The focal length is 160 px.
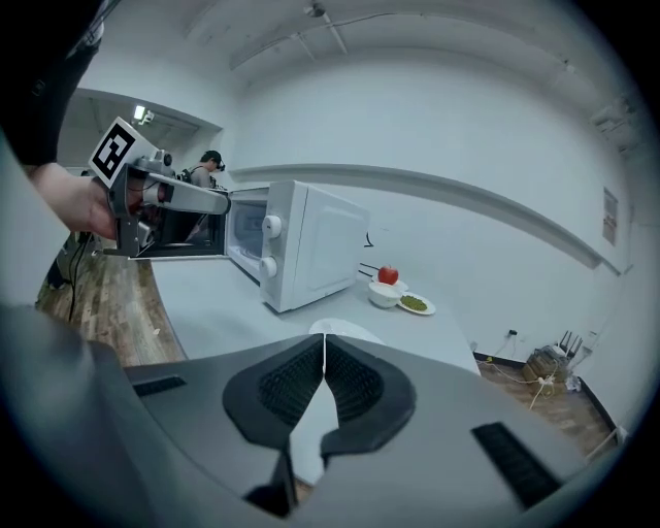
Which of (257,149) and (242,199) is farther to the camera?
(257,149)

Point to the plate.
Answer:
(347, 329)

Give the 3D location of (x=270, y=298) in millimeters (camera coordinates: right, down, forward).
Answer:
(-115, 77, 298)

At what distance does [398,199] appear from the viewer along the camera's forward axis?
1.24m

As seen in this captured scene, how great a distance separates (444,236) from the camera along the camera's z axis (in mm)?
1122

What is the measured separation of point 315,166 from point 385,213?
2.750 feet

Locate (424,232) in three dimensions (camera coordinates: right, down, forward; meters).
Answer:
(0.815, -0.233, 1.191)

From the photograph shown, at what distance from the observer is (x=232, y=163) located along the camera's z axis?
186.7 centimetres

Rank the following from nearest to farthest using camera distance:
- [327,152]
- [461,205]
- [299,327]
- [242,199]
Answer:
[299,327]
[242,199]
[461,205]
[327,152]

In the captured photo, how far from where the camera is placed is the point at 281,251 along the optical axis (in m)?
0.26

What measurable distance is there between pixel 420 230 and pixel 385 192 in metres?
0.45

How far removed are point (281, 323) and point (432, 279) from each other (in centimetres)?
136.5

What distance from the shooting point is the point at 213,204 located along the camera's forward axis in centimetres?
15.6

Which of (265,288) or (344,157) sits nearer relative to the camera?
(265,288)

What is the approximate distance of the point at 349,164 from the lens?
123.9 cm

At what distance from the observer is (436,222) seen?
1134mm

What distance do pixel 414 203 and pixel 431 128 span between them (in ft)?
2.18

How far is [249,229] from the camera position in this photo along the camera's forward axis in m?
0.60
